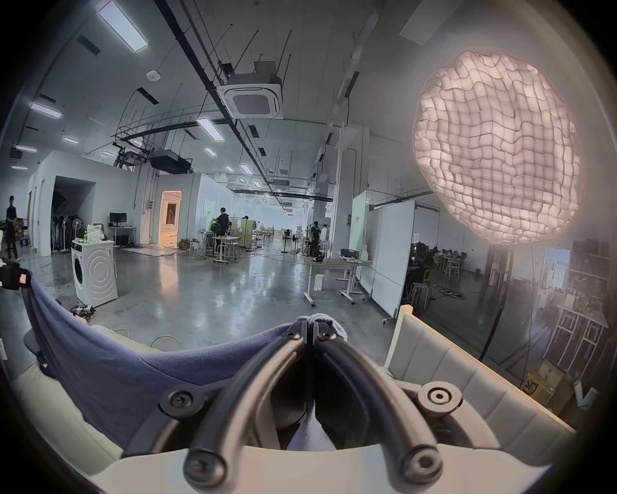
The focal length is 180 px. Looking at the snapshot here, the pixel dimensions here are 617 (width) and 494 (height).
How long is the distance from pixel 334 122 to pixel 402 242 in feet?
14.426

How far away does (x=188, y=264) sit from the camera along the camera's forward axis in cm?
427.7

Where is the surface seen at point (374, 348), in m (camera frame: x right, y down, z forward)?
(0.745, 1.142, 1.776)

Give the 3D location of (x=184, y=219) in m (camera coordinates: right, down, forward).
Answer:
(-4.676, -1.041, 5.891)

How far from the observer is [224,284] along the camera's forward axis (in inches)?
132.17

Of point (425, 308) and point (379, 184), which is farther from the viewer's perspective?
point (379, 184)

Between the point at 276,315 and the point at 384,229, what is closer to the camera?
the point at 276,315

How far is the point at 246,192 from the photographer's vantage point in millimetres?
6535

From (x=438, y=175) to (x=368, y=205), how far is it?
10.166ft

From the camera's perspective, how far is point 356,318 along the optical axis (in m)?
2.552

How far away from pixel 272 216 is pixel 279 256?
1.556 m

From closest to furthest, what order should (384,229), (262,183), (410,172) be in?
(384,229)
(410,172)
(262,183)

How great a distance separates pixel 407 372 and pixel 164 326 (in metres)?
2.393

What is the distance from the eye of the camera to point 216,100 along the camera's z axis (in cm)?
253.2

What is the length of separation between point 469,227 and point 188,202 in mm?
7607

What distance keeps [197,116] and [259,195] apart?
3758mm

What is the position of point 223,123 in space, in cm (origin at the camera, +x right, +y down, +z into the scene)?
(-208.1, -303.6, 349.8)

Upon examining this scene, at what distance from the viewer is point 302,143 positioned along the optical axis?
633.7 centimetres

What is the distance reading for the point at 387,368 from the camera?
0.845 m

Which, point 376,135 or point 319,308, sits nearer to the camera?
point 319,308

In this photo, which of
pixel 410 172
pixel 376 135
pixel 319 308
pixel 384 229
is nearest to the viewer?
pixel 319 308

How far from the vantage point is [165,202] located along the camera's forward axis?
19.454 ft

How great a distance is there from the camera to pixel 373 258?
3541 mm
